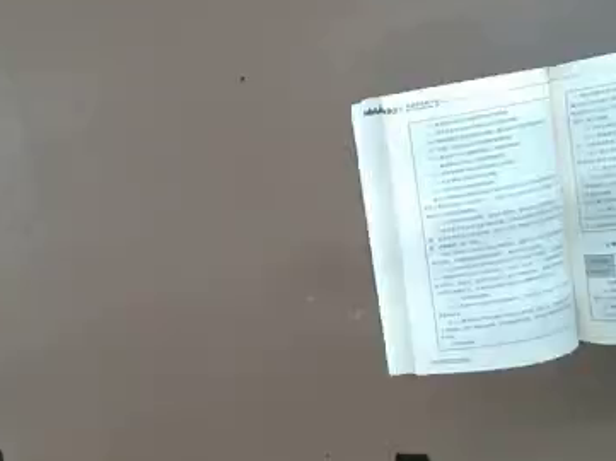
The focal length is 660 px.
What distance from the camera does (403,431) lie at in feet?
1.978

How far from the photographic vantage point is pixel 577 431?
24.63 inches

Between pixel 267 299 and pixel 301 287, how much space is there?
0.102 ft

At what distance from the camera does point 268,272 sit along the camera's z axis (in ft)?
1.861

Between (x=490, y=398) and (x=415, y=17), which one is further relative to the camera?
(x=490, y=398)

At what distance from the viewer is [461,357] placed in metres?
0.570

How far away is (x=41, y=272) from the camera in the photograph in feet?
1.772

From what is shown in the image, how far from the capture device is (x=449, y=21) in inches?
22.12

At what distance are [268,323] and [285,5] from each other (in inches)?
10.43

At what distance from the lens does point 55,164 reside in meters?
0.531

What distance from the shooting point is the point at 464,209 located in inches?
21.48

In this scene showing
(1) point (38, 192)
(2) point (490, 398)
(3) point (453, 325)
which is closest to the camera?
(1) point (38, 192)

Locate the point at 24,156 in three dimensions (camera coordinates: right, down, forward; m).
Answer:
(-0.234, -0.062, 0.526)

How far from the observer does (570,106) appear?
1.849 feet

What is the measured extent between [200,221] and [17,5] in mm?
227

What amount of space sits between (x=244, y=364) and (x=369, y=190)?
184mm

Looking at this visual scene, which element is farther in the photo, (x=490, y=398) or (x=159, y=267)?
(x=490, y=398)

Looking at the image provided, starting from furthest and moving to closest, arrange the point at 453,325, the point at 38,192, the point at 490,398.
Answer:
the point at 490,398 > the point at 453,325 > the point at 38,192

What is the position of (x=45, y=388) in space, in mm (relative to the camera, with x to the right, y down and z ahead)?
(-229, 138, 553)

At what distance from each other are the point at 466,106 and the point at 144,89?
25.7 cm

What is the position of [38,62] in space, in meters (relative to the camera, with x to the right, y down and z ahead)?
(-0.218, -0.137, 0.519)

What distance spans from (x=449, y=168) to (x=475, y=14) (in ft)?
0.436

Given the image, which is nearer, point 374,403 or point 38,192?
point 38,192
